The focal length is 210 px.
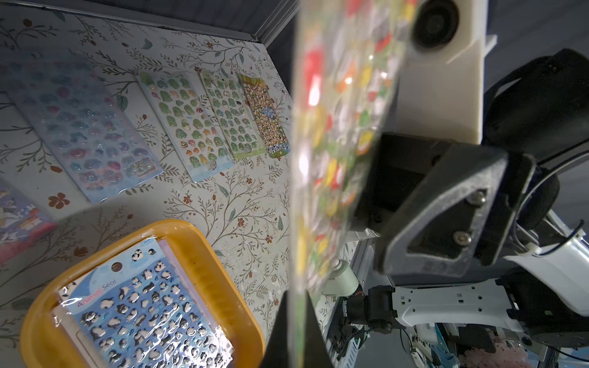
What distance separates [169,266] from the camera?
261mm

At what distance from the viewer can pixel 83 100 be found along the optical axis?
28.0 cm

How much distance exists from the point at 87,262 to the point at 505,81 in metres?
0.38

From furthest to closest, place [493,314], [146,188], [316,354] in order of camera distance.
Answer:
[493,314]
[146,188]
[316,354]

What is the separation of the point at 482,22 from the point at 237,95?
48.8cm

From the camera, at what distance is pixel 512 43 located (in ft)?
1.45

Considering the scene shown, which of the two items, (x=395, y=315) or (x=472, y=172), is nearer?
(x=472, y=172)

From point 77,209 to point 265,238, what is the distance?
28.7 cm

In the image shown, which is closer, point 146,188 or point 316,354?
point 316,354

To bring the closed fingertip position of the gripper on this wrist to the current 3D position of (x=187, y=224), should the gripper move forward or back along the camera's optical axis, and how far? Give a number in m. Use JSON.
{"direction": "forward", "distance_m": 0.174}

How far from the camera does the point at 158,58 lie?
0.38 m

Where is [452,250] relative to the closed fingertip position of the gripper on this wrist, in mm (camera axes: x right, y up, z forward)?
(80, 19, 8)

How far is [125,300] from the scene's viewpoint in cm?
22.3

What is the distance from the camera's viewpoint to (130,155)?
301 millimetres

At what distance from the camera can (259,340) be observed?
29.6 cm

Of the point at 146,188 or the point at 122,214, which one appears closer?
the point at 122,214

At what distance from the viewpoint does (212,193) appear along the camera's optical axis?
14.97 inches

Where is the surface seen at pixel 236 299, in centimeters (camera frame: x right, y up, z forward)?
(-8.2, -15.4, 29.3)

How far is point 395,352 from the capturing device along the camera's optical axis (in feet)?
2.23

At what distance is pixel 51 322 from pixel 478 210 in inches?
13.06

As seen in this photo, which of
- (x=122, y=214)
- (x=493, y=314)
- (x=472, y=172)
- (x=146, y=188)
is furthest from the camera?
(x=493, y=314)

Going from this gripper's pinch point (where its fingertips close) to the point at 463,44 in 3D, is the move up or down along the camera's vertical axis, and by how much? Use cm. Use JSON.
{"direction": "up", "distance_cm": 10.8}

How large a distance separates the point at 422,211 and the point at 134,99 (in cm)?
41.8

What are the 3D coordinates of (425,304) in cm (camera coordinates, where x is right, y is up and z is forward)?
(25.9, -22.2, 40.5)

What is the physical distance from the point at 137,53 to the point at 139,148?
172mm

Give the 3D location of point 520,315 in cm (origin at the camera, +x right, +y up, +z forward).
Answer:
(34.3, -18.7, 31.1)

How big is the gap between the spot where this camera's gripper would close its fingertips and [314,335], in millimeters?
28
